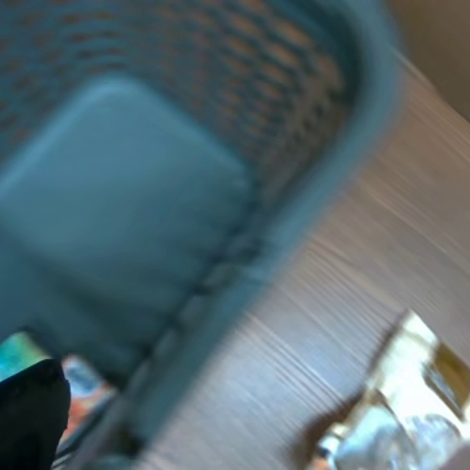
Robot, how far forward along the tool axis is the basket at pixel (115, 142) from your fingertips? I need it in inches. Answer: roughly 14.8 in
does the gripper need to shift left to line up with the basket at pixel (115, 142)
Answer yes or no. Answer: yes
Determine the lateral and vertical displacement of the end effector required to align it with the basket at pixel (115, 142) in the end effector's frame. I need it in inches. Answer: left 6.8 in; down 1.5 in
